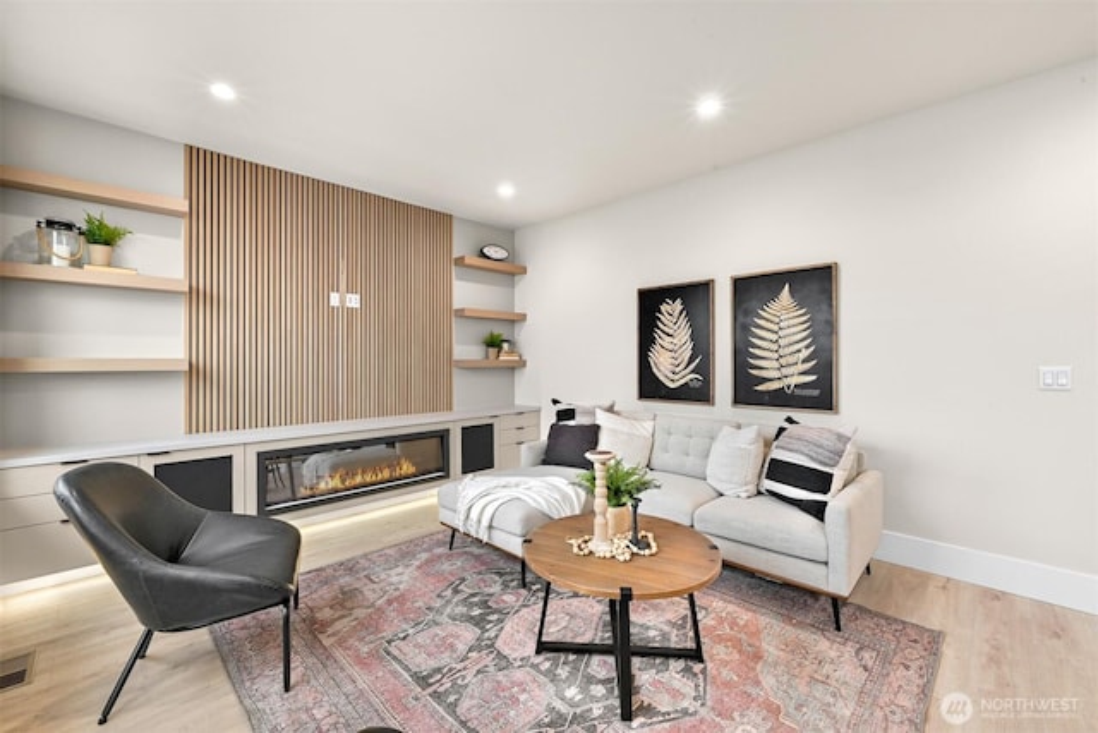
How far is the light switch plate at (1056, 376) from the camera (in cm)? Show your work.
Opposite edges: (1037, 378), (1071, 378)
True size ≈ 17.8 cm
Size in pixels = 1071 - 1037 = 34 px
Focal length ≈ 480 px
Depth = focal length * true size / size in pixels = 480 * 17.8 / 34 = 251.3 cm
